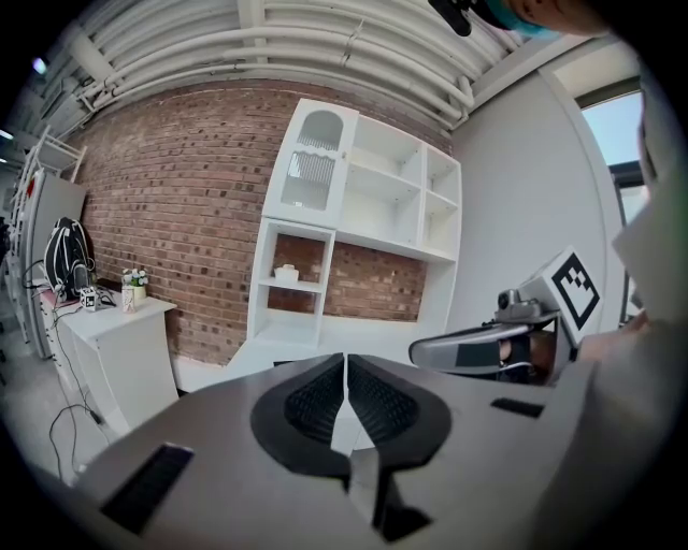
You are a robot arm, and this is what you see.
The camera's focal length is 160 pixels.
depth to the point at [407, 288]	108.4 cm
closer one (the point at [421, 265], the point at [443, 284])	the point at [443, 284]
the point at [316, 304] depth value	77.1 cm
Euclidean distance the point at [300, 334] to the point at [443, 284]	83.4 cm
depth reading for the point at [237, 228]	81.4 cm
distance from camera to the point at [300, 334]	73.2 cm
